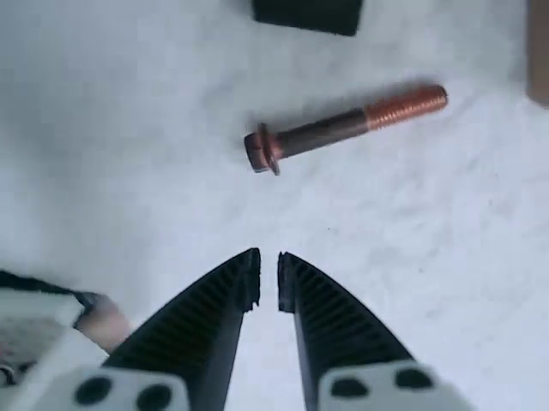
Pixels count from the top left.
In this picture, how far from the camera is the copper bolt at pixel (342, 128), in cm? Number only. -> 14.8
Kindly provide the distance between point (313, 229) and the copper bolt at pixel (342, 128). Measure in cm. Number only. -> 4.8
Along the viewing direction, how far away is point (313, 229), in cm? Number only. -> 17.3
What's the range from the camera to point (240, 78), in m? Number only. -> 0.147
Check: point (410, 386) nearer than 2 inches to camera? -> No.
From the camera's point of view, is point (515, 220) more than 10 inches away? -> No.
